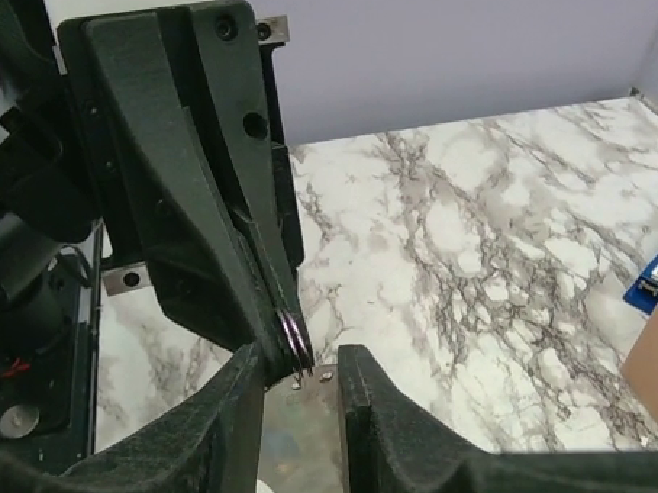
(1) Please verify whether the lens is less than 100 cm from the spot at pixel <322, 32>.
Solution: yes
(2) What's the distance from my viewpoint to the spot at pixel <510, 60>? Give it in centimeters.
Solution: 76.5
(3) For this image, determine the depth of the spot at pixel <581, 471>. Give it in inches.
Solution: 1.3
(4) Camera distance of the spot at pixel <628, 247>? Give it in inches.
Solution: 22.4
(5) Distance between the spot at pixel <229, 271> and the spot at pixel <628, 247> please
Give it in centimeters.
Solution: 52.3
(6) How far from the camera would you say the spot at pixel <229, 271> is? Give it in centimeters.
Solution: 16.1
